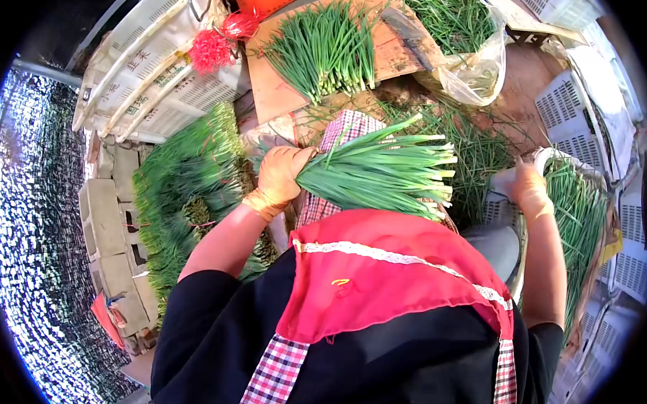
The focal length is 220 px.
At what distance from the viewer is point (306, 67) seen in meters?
0.495

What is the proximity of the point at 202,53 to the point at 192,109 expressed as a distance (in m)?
0.406

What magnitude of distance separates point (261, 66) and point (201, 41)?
21.4 cm

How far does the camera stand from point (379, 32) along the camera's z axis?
480mm

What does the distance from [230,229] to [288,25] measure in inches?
24.61

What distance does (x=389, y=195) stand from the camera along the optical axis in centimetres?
28.2

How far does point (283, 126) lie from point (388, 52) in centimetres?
46.6

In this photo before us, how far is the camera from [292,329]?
13.6 centimetres

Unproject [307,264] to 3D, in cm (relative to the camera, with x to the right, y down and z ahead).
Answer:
(-1.3, 5.4, 18.4)

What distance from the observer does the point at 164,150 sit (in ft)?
2.828

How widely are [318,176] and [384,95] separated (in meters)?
0.586

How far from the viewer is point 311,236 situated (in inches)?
8.45

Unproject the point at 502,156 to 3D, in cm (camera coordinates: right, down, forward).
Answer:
(66.4, -16.6, 60.9)

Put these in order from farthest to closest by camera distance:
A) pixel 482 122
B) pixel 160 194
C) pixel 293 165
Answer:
pixel 160 194, pixel 482 122, pixel 293 165

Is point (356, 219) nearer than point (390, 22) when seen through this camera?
Yes

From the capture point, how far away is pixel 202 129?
0.813 meters

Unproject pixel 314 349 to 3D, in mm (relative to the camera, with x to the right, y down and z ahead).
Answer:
(-6, 102, 129)

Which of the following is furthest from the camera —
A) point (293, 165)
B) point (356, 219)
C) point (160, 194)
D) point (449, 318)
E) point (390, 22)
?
point (160, 194)

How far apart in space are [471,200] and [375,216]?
0.598 metres

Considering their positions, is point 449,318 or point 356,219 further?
point 356,219

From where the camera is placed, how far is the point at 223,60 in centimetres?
47.8

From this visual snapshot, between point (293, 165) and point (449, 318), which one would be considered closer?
point (449, 318)

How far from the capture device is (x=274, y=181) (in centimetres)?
33.4
